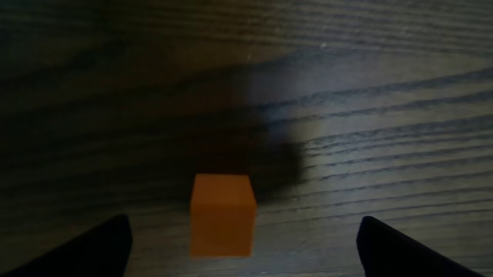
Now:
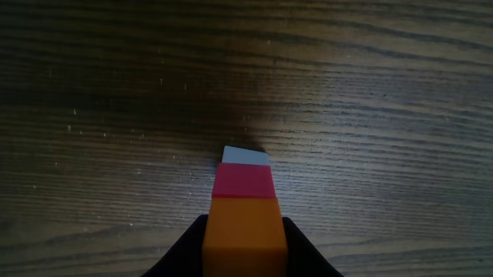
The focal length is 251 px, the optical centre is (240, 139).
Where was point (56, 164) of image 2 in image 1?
out of view
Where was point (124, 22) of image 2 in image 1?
out of view
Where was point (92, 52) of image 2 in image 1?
out of view
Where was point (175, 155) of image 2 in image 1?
out of view
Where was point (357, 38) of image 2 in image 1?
out of view
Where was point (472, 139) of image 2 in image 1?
out of view
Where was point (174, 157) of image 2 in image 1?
out of view
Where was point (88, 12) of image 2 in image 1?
out of view
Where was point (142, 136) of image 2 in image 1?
out of view
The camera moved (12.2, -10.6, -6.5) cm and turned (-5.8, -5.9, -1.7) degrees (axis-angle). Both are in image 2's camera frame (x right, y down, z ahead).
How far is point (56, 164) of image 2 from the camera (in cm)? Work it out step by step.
Same point in image 1: out of view, so can't triangulate
Depth ≈ 15.1 cm
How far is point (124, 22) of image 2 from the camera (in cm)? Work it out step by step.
Same point in image 1: out of view, so can't triangulate
Depth ≈ 12.3 cm
